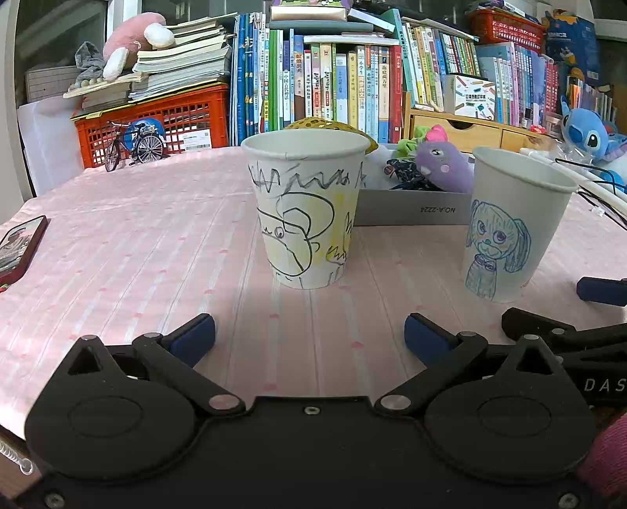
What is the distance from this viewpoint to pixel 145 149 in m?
0.50

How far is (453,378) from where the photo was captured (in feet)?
0.22

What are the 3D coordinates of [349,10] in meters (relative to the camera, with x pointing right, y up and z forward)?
(0.078, 0.489, 0.454)

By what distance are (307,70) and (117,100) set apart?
0.41 meters

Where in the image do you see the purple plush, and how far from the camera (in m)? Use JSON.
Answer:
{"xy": [443, 166], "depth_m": 0.261}

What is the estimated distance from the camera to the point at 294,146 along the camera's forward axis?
0.625 ft

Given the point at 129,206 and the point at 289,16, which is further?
the point at 289,16

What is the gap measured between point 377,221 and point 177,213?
0.20 metres

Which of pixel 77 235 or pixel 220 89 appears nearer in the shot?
pixel 77 235

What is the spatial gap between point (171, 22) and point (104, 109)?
0.44 meters

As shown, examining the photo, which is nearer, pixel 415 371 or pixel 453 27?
pixel 415 371

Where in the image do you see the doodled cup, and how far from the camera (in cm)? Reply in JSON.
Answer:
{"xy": [306, 208], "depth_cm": 15.0}

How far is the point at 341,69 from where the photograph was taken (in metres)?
0.54

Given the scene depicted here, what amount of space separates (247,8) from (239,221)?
770 mm

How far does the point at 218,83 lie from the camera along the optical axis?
1.509ft

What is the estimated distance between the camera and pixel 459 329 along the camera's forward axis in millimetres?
149

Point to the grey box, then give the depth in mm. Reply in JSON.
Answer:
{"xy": [412, 210], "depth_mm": 246}

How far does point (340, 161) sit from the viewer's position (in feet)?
0.46

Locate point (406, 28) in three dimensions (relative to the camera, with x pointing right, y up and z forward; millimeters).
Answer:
(213, 490, 495)

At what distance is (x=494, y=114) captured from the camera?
54.4cm
